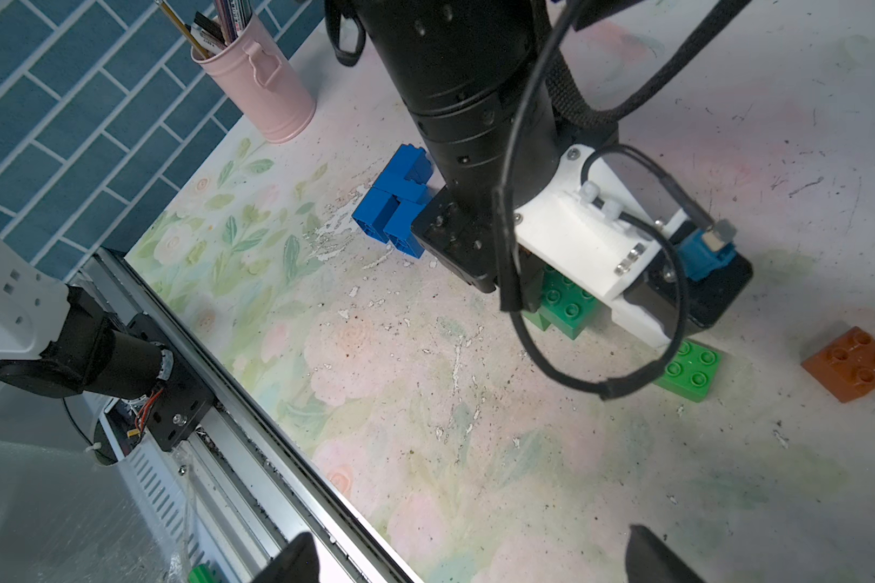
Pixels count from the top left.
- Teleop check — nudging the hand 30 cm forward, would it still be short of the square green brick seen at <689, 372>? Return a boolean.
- False
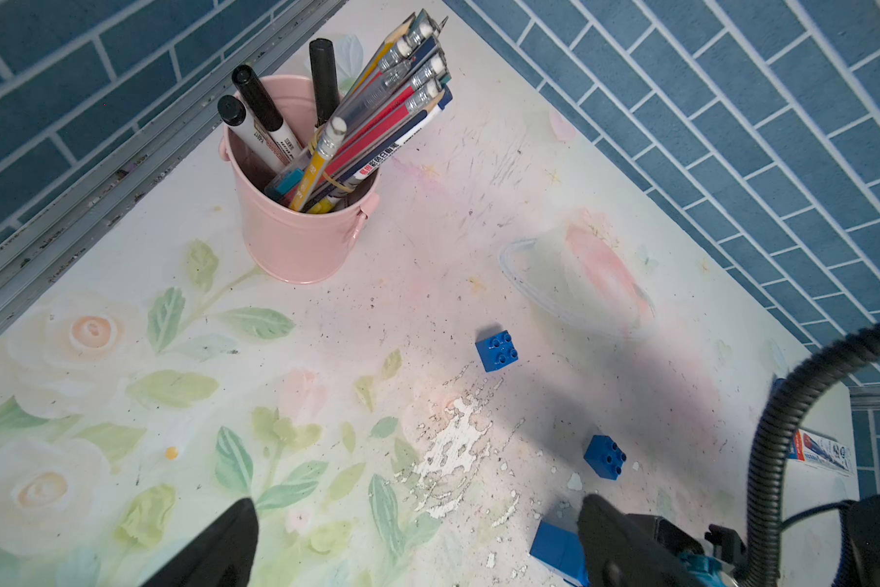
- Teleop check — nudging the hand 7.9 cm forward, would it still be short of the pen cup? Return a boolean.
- True
